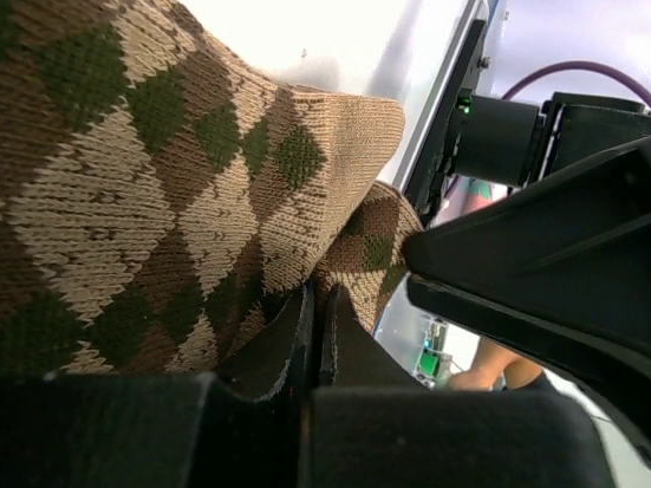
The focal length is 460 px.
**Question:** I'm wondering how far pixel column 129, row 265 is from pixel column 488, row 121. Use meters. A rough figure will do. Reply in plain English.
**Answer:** The distance of pixel column 488, row 121 from pixel column 129, row 265 is about 0.31 metres.

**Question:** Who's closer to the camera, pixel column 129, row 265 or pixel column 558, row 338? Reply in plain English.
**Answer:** Comparing pixel column 129, row 265 and pixel column 558, row 338, the smaller distance from the camera belongs to pixel column 129, row 265.

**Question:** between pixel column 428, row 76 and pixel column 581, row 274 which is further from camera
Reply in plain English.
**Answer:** Of pixel column 428, row 76 and pixel column 581, row 274, the more distant from the viewpoint is pixel column 428, row 76.

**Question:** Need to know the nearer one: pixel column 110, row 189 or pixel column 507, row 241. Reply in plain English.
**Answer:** Between pixel column 110, row 189 and pixel column 507, row 241, the one closer to the camera is pixel column 110, row 189.

